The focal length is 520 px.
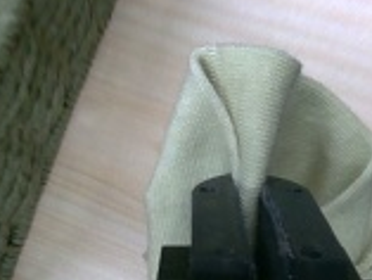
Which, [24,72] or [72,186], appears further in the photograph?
[72,186]

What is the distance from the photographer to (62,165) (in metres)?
0.208

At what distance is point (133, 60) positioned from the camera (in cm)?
20.7

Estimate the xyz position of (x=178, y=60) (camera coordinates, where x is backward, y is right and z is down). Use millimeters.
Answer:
(-204, -3, -30)

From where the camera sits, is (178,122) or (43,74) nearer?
(178,122)

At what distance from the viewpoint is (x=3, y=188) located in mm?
174

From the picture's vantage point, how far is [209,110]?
11.2cm

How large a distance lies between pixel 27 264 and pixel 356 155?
0.141 meters

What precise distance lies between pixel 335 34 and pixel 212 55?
0.100 m

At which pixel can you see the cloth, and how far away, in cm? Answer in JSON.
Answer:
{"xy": [257, 126], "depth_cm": 11.3}

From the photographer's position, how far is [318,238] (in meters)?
0.083

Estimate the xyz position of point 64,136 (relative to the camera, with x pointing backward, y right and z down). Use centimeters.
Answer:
(-20.9, -4.8, -0.1)

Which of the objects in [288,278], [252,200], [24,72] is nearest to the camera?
[288,278]

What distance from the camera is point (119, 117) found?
0.676 ft

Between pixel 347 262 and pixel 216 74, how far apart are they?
0.168 ft

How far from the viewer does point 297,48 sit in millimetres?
198

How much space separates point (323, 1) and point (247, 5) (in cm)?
2.8

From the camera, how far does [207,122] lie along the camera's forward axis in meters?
0.113
